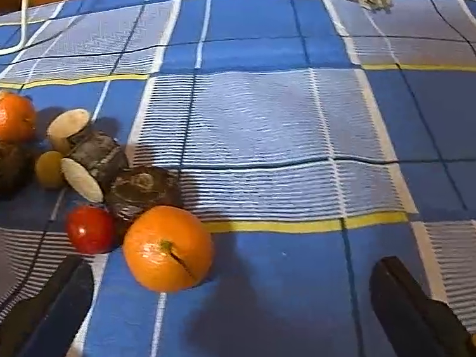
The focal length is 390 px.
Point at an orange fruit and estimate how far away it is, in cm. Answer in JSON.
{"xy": [167, 248], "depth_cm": 16.2}
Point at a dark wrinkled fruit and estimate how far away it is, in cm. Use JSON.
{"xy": [1, 168], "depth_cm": 22.4}
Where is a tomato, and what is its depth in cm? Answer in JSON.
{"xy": [89, 226], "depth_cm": 19.0}
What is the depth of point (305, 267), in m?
0.184
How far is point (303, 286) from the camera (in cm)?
17.6
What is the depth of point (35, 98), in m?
0.316
